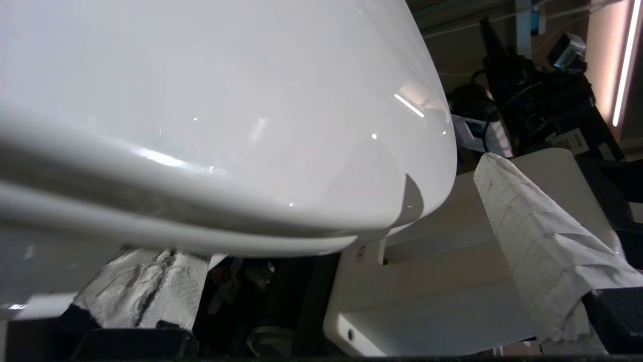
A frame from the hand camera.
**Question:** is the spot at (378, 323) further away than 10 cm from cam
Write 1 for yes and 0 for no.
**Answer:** 1

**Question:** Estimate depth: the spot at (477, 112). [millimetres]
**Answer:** approximately 572 mm

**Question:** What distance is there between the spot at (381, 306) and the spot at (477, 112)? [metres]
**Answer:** approximately 0.419 m

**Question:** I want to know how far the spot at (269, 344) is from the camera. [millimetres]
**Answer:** approximately 423 mm

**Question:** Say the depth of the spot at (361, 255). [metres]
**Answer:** approximately 0.365 m

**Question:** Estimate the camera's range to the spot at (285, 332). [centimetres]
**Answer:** approximately 41.5 cm

